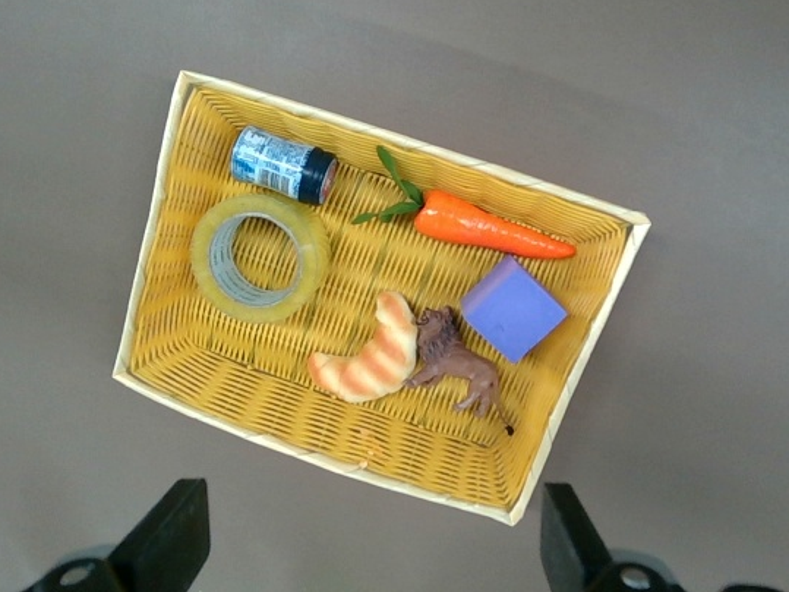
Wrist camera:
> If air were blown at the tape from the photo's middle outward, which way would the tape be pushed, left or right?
left
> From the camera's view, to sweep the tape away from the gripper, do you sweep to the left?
yes
